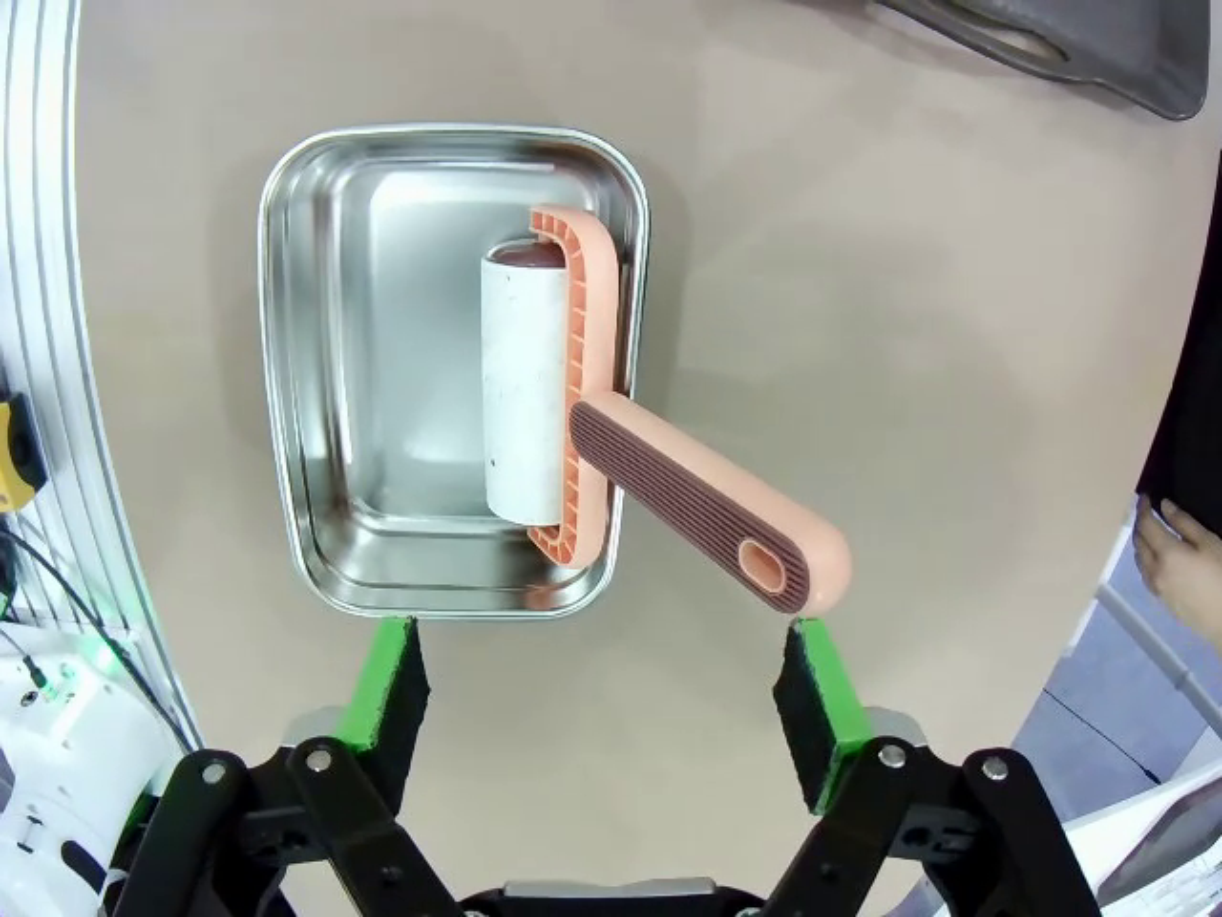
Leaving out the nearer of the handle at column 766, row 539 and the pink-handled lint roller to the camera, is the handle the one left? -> no
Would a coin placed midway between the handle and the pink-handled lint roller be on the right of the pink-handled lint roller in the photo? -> yes
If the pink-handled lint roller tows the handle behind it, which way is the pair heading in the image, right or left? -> left
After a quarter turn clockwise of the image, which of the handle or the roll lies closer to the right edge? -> the roll
